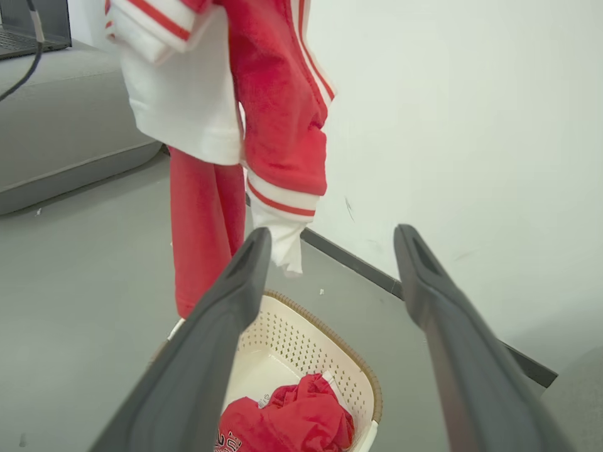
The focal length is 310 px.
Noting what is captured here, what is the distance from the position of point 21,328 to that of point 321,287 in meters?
0.523

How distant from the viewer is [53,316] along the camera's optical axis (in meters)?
0.534

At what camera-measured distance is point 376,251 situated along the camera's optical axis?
0.673 metres

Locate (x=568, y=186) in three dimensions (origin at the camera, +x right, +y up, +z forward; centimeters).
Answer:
(36.6, 5.5, 39.8)

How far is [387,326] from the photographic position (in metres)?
0.598

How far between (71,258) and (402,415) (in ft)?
2.238

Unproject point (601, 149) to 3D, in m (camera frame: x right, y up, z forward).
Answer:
(0.378, 0.097, 0.359)

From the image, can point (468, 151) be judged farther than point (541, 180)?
Yes

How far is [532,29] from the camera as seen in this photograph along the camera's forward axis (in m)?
0.366

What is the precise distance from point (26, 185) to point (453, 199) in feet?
2.817

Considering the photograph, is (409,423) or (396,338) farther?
(396,338)

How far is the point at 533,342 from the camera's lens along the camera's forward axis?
0.511 metres

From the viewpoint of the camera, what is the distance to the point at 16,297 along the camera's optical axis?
0.553 metres

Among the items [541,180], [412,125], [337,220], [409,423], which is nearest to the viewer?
[541,180]

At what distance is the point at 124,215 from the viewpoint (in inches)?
29.70

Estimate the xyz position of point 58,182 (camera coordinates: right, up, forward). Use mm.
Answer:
(-548, 99, 712)

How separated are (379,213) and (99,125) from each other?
2.165 ft

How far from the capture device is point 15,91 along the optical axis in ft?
1.890

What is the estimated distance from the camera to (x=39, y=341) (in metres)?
0.497

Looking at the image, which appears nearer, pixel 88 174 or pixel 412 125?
pixel 412 125

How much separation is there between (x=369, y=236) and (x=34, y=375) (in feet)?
2.022

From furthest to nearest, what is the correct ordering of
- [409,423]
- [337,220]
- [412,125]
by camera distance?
[337,220] → [412,125] → [409,423]

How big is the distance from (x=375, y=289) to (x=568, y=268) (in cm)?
34.0
